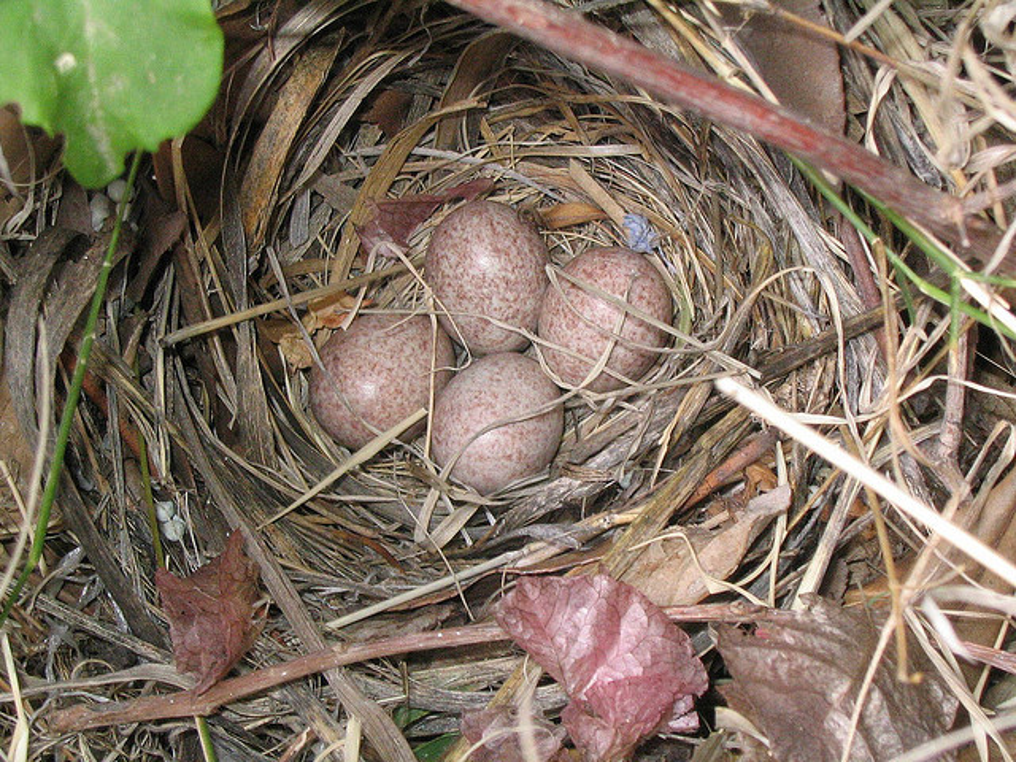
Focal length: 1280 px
The true width of the woven nest lining located at <577, 208> is 84mm.
At full length, the plant debris located at <211, 613> measures close to 23mm.
The overall length of the reddish brown stem located at <329, 659> works out to 101mm.
The real width of the egg shell located at <488, 275> is roughly 19mm.
